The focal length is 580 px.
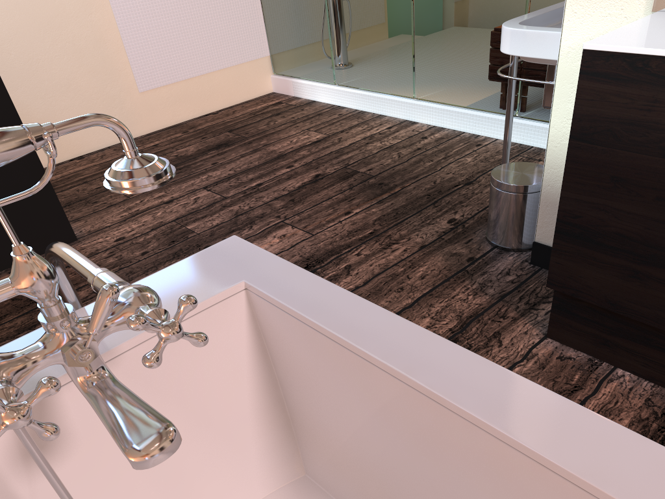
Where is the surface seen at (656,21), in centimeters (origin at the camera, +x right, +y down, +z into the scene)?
(74, -57, 132)

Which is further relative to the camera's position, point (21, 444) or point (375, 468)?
point (375, 468)

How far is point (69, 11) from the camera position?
3.25m

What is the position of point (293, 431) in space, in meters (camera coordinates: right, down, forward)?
(-0.07, 0.29, 1.06)

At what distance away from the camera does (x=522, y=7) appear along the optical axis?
2.73 meters

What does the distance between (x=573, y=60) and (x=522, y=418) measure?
1.33 m

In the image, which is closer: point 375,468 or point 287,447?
point 375,468

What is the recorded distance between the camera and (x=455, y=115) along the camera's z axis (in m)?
3.27

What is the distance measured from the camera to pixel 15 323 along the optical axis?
2.09m

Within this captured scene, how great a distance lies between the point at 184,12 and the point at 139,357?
3436mm

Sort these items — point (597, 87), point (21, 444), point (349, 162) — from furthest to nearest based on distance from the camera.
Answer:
point (349, 162)
point (597, 87)
point (21, 444)

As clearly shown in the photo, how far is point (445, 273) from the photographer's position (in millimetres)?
2087

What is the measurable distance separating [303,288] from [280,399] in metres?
0.25

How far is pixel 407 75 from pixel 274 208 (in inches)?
53.4

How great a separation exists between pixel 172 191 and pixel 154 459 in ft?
8.39

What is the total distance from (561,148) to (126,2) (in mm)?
2831

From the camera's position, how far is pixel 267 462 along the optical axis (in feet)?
3.41

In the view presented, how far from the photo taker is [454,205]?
253 cm

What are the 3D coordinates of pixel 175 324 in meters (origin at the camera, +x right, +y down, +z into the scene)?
(-0.16, 0.05, 0.59)

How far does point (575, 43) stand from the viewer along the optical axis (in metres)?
1.60

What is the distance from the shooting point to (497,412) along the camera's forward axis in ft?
2.14

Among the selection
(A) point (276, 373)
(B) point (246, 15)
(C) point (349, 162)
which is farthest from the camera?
(B) point (246, 15)

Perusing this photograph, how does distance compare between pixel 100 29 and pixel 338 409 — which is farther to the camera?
pixel 100 29
